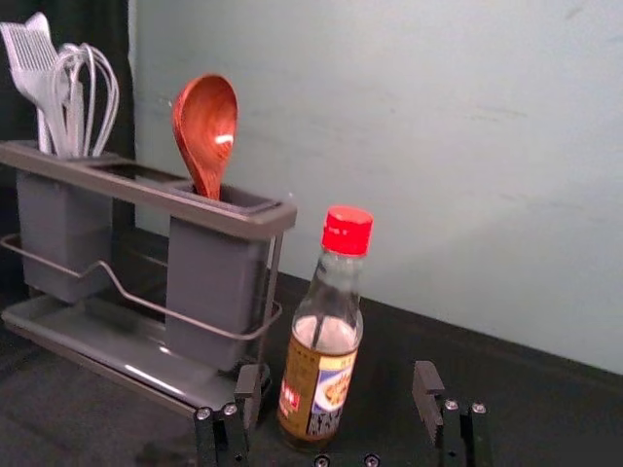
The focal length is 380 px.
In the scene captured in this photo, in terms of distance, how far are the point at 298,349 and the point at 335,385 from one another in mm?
34

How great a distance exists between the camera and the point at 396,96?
720mm

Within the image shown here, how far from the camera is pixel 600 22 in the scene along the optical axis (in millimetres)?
602

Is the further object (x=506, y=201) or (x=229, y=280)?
(x=506, y=201)

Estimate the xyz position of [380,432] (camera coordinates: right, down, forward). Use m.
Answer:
(0.056, 0.160, 0.307)

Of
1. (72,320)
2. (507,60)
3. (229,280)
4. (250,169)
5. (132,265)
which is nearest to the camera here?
(229,280)

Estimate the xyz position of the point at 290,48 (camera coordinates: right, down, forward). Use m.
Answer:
(-0.040, -0.370, 0.757)

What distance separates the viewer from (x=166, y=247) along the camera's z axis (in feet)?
1.827

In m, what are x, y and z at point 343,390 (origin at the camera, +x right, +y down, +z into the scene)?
(0.022, 0.104, 0.255)

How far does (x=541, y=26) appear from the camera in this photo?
0.625 meters

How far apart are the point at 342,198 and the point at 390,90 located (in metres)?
0.230

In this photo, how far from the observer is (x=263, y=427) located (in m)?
0.294

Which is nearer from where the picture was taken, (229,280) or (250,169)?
(229,280)

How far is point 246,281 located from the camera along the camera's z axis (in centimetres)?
25.0

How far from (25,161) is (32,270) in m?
0.096

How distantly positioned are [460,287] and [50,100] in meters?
0.726

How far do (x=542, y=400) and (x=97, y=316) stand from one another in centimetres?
43.9

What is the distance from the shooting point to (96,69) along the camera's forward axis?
802 millimetres

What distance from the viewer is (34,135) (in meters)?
0.792

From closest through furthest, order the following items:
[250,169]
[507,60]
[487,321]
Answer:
[507,60] → [487,321] → [250,169]

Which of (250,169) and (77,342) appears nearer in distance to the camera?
(77,342)

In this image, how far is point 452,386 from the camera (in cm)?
37.3

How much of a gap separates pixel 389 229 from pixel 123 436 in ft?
2.039
